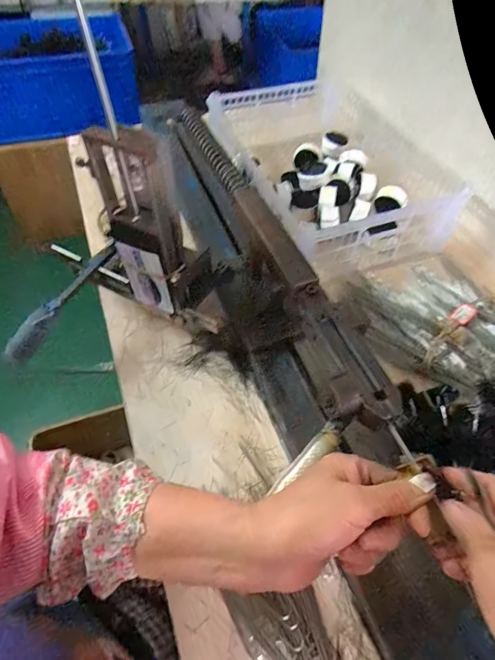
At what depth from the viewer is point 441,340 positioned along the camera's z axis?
0.479 metres

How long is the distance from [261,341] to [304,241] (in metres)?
0.139

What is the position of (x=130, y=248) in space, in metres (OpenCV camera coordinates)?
(-0.118, -0.082, 0.388)

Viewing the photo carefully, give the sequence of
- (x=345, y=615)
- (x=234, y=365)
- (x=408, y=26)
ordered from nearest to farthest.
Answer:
(x=345, y=615) → (x=234, y=365) → (x=408, y=26)

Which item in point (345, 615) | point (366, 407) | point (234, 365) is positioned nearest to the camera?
point (366, 407)

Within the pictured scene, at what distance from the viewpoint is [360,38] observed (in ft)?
2.134

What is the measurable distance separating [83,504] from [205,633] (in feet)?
0.628

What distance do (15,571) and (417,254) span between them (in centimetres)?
62.1

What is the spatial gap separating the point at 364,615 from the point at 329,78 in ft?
2.747

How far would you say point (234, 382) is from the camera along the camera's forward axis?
484mm

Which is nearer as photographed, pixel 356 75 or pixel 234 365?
pixel 234 365

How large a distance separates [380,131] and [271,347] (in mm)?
459

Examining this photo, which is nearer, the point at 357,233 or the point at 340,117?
the point at 357,233

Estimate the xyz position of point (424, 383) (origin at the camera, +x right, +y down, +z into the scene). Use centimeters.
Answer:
(21.8, 6.7, 47.4)

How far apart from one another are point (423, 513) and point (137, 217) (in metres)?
0.337

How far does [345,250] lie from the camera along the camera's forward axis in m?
0.535

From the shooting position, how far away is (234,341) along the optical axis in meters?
0.500

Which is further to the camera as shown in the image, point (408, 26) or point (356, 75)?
point (356, 75)

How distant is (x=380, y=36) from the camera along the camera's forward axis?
24.39 inches

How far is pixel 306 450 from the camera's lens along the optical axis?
0.979 ft

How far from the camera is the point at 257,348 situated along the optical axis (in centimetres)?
48.1

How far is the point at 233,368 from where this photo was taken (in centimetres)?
49.2

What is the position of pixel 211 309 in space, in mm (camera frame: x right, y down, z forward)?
(-47, -27, 502)
